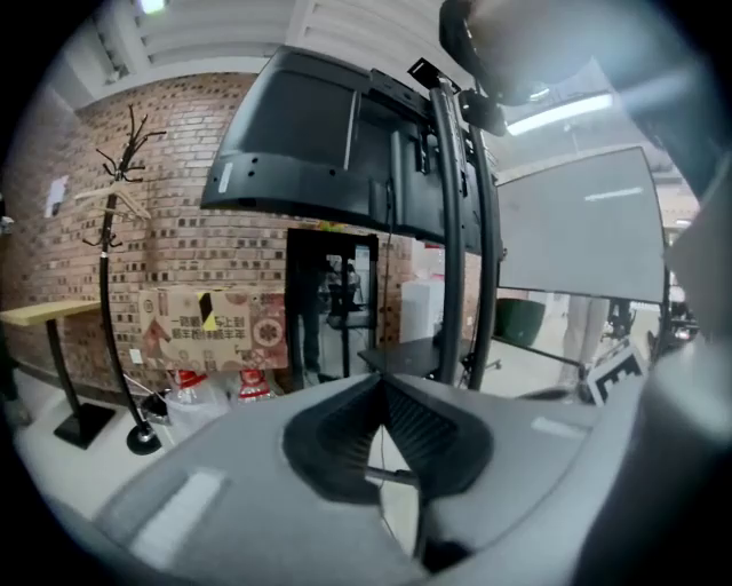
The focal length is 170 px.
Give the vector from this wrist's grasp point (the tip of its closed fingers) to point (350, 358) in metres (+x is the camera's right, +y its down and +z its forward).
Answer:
(-0.098, 0.239, 0.604)

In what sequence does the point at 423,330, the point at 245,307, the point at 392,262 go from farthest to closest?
the point at 392,262 → the point at 423,330 → the point at 245,307

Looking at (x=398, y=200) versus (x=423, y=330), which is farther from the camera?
(x=423, y=330)

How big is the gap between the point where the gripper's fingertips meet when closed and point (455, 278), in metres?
0.327

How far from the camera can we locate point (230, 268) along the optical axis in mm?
774

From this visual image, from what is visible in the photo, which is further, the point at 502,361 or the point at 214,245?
the point at 502,361

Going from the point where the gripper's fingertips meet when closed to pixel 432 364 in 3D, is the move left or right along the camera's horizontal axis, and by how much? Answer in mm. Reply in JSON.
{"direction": "right", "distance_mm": 169}

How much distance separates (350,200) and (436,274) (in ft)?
3.029

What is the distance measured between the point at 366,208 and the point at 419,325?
0.902m

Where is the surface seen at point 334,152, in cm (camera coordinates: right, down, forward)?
(-7.7, -28.9, 29.9)

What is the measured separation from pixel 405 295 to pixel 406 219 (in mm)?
835

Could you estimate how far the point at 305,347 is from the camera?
62.2 centimetres

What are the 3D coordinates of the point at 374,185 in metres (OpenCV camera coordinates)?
(0.007, -0.232, 0.346)

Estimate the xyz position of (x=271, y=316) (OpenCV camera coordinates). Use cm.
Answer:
(-35.1, 8.9, 55.6)

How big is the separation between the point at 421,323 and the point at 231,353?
990 mm

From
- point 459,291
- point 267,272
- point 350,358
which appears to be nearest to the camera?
point 459,291

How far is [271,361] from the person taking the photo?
56.0 cm

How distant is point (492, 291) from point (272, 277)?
3.354ft

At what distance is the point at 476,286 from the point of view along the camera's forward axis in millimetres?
1910

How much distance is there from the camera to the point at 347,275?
0.678 metres

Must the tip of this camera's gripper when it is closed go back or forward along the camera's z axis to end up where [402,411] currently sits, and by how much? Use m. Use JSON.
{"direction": "back", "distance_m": 0.026}

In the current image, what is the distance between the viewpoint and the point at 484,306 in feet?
1.620

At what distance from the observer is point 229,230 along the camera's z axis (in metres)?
0.752

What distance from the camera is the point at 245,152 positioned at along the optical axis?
21.5 centimetres

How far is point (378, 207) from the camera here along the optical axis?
0.355 meters

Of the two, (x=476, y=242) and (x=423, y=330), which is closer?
(x=476, y=242)

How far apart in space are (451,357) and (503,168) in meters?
3.414
